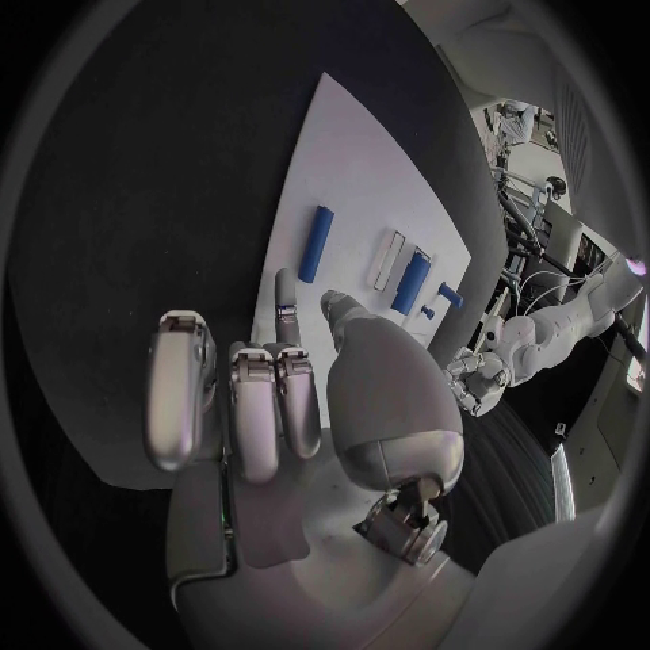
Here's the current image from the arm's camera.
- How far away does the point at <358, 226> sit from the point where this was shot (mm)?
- around 161 mm
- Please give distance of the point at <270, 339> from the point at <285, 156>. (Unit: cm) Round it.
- around 13 cm
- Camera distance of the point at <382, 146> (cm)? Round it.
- around 13 cm
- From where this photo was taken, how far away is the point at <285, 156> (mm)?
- around 110 mm
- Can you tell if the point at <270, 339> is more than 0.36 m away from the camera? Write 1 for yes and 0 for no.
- 0
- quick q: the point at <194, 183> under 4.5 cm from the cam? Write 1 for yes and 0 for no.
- 0
